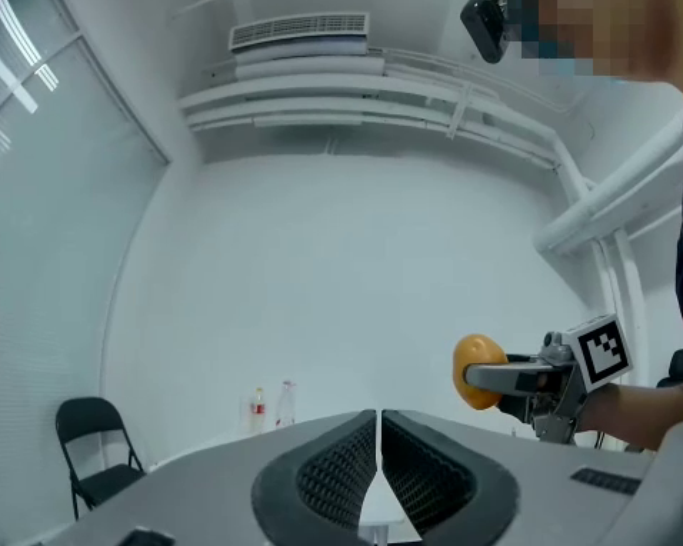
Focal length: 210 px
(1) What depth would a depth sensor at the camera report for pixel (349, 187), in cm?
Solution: It's about 154 cm away.
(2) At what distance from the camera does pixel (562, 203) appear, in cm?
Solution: Its depth is about 139 cm.
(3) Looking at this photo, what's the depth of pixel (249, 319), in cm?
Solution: Pixel (249, 319) sits about 122 cm away.
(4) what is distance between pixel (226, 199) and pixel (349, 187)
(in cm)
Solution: About 94 cm apart.
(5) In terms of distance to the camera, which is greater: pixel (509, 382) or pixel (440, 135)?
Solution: The more distant is pixel (440, 135).
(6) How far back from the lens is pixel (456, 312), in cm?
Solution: The depth is 113 cm.
